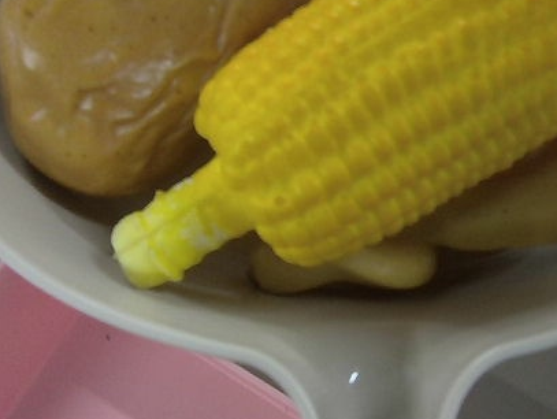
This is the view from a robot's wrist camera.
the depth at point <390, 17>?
113 mm
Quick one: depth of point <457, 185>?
124 mm
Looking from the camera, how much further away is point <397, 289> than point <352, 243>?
35 mm
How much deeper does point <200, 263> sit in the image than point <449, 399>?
32 mm
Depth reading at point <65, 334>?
487 mm
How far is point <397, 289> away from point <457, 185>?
44 mm
